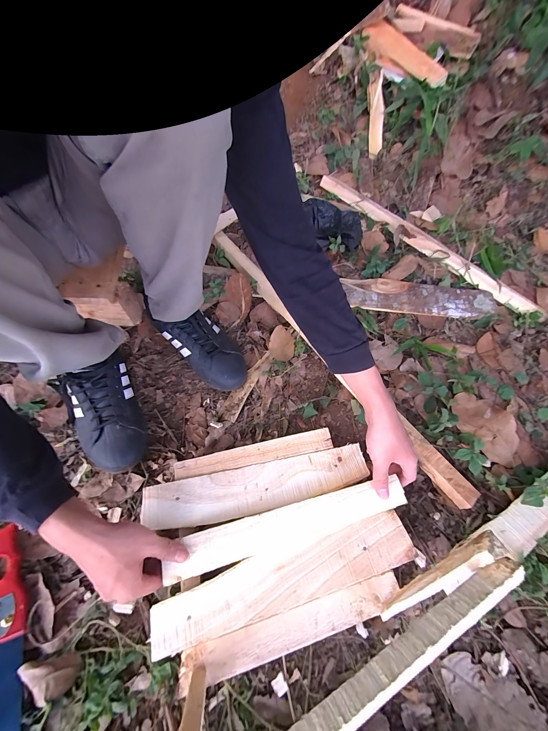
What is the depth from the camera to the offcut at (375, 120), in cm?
83.7
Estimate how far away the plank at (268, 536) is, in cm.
38.0
